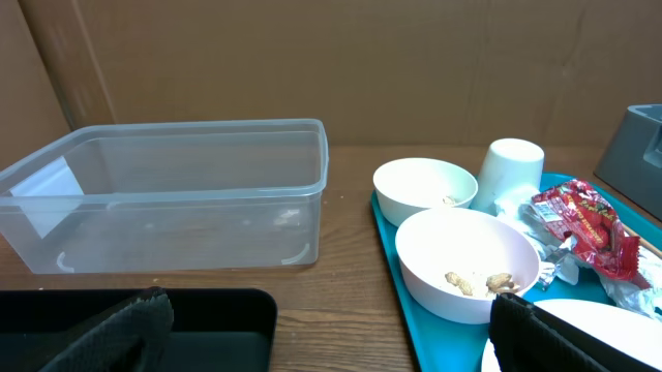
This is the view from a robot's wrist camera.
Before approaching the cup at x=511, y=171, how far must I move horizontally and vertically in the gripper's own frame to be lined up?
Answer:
0.202m right, then 0.077m down
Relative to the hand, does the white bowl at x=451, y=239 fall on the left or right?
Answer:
right
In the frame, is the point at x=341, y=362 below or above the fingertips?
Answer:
below
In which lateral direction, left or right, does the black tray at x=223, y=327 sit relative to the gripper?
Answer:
left
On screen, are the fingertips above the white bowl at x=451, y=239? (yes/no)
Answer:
no
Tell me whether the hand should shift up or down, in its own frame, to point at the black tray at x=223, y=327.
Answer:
down
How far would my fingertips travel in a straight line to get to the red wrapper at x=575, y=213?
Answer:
0.361m
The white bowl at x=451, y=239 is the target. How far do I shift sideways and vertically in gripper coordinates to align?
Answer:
0.123m right, then 0.127m down
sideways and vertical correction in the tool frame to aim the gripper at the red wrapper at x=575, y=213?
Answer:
0.256m right, then 0.106m down
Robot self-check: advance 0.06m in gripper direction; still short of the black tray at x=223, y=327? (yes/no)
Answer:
yes
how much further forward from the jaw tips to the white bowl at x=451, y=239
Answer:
0.215m
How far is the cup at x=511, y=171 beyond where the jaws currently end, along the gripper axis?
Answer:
0.275m
